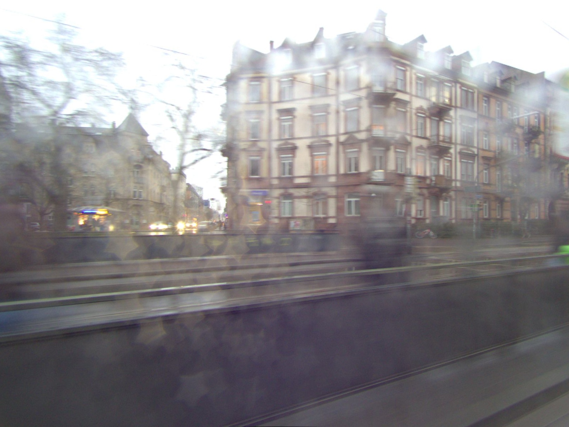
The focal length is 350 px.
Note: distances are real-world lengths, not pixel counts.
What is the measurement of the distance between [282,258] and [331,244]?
3.34 metres

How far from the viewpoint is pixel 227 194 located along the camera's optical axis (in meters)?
36.1

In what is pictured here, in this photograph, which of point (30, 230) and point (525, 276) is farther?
point (525, 276)

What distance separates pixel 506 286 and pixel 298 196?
3008cm

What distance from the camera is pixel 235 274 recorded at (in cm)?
1244

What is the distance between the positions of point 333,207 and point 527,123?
26.9 meters

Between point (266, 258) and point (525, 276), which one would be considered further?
point (266, 258)

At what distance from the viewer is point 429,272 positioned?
3.33 meters

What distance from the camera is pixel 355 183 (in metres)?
31.2

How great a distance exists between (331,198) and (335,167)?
9.25 feet

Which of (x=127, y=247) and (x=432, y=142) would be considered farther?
(x=432, y=142)

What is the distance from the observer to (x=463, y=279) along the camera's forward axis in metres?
3.33

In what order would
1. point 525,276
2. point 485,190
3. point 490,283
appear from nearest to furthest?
point 490,283 < point 525,276 < point 485,190

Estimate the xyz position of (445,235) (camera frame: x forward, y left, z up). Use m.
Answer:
(30.08, -13.77, -1.81)

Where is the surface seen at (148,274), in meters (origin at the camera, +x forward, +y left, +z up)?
(9.05, 3.55, -1.51)

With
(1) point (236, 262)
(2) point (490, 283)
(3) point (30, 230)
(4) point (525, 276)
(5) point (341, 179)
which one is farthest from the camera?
(5) point (341, 179)

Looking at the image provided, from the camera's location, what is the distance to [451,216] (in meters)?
36.0

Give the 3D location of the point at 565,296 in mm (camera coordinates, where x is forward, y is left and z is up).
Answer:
(4406, -3509, -1002)

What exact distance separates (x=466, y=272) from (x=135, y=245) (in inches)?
385

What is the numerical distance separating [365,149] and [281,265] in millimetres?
22104

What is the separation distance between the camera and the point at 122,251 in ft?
34.8

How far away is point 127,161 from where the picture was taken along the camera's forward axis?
6257 cm

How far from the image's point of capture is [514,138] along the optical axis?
4287cm
